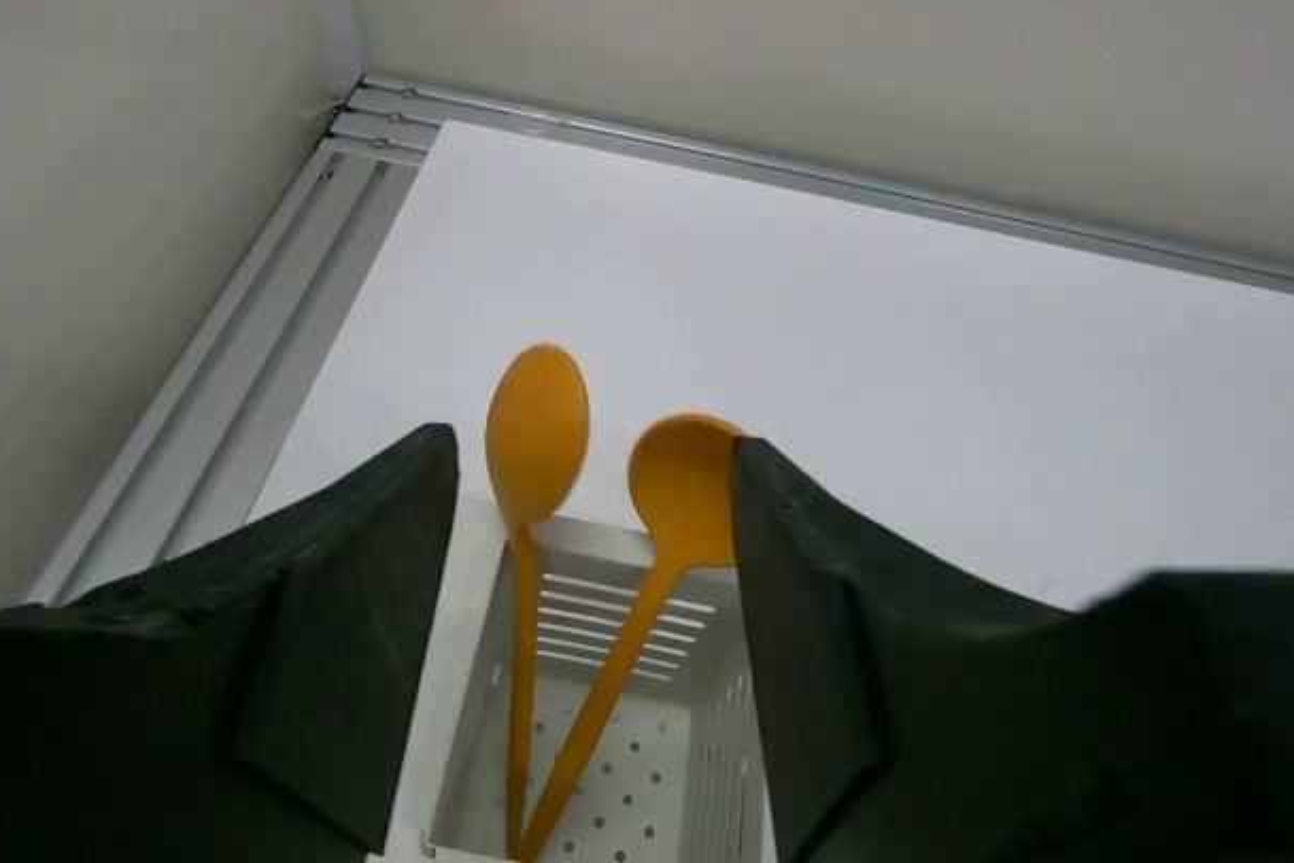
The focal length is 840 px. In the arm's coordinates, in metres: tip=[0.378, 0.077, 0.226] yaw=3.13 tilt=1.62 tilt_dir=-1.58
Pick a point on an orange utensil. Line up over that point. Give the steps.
Orange utensil: pixel (540, 404)
Going straight down, the gripper lands at: (529, 785)
Gap right in the picture: about -0.009 m
Gap up in the picture: about 0.044 m
Picture right, in the arm's axes = (cos(yaw), sin(yaw)) = (cos(3.13), sin(3.13)) = (-1.000, 0.012)
Picture up, in the arm's axes = (-sin(yaw), cos(yaw)) = (-0.012, -1.000)
Move = gap right * picture right + gap up * picture up = -0.009 * (-1.000, 0.012) + 0.044 * (-0.012, -1.000) = (0.008, -0.044) m
Goal = tip + move = (0.378, 0.077) + (0.008, -0.044) = (0.386, 0.033) m
Distance to move = sqrt(0.008^2 + (-0.044)^2) = 0.045 m
Lined up before moving (within 0.02 m)? 0.045 >= 0.02, so no
